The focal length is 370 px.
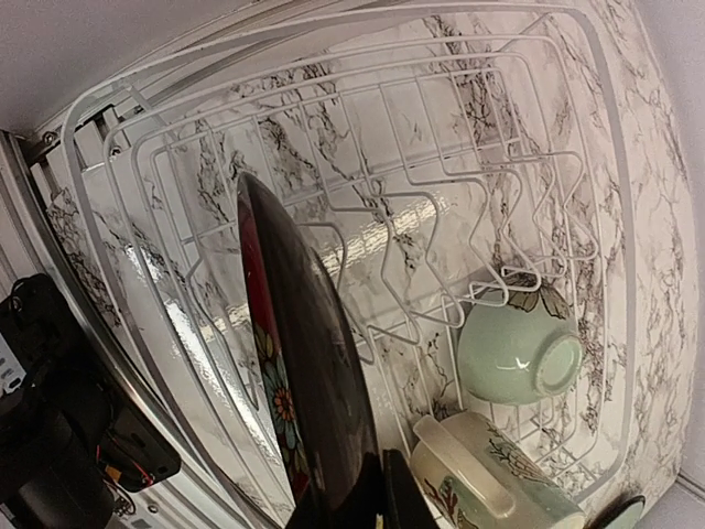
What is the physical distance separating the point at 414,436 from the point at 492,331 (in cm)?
13.6

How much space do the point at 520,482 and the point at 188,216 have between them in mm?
302

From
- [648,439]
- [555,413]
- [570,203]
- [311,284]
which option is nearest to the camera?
[311,284]

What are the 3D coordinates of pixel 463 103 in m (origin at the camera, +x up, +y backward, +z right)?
(0.141, -0.281, 0.086)

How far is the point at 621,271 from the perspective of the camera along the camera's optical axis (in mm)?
374

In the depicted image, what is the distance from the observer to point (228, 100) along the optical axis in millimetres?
233

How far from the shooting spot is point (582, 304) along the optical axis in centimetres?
36.0

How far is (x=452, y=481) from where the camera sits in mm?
247

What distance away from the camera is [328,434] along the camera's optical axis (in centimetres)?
7.1

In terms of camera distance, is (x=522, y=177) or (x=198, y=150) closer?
(x=198, y=150)

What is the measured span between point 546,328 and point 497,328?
3.8 cm

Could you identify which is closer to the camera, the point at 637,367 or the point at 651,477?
the point at 637,367

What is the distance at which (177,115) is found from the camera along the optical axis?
0.226 metres

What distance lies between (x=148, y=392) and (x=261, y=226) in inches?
9.77

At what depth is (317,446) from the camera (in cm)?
7.0

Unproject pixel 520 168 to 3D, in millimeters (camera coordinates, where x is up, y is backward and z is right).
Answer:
(94, -307, 145)

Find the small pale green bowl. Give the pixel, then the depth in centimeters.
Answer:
[514,353], 25.1 centimeters

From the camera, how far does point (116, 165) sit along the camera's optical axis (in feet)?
0.717
